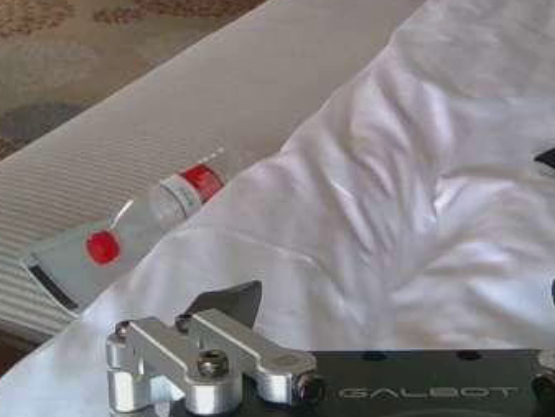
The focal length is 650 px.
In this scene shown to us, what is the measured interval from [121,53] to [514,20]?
5.607 feet

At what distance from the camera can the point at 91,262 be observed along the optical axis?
68.1 centimetres

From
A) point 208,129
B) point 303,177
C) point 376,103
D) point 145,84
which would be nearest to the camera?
point 303,177

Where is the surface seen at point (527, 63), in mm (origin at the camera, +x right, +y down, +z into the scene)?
(298, -172, 736)

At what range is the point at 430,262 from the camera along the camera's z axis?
0.473 m

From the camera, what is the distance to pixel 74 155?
897 mm

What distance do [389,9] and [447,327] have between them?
3.947ft

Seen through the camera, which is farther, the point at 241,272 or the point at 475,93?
the point at 475,93

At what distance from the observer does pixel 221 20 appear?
2.679 m

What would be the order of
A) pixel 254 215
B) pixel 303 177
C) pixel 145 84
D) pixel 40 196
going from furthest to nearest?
pixel 145 84
pixel 40 196
pixel 303 177
pixel 254 215

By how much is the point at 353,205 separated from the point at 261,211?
0.073m

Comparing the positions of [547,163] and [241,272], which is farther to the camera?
[547,163]

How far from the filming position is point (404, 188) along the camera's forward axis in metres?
0.530

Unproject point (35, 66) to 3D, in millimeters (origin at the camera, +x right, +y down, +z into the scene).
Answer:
(-786, -468, 2226)

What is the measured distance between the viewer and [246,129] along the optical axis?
973 mm

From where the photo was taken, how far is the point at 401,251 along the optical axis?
490 mm

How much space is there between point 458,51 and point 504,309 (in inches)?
17.40

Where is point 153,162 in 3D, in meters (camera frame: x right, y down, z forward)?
(-0.161, -0.063, 0.892)

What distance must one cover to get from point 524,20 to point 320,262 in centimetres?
66.0

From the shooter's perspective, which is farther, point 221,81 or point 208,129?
point 221,81

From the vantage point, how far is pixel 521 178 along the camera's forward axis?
0.543m

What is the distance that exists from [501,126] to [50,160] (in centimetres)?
57.3

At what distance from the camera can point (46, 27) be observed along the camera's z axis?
251.9 centimetres
